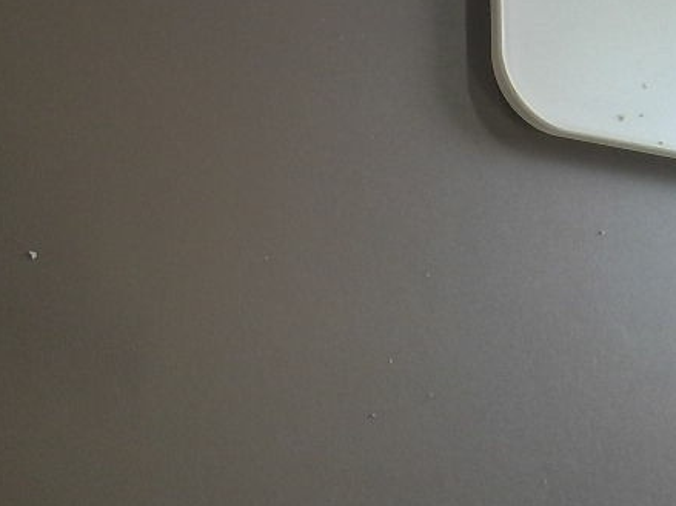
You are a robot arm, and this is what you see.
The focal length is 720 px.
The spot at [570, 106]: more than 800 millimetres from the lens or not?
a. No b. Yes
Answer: a
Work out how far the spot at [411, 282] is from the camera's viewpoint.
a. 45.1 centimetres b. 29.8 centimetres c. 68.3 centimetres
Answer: b
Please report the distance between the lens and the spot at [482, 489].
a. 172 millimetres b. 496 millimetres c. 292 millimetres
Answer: c
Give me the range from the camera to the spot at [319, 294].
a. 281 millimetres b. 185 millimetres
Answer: a
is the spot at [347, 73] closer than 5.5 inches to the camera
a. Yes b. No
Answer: b
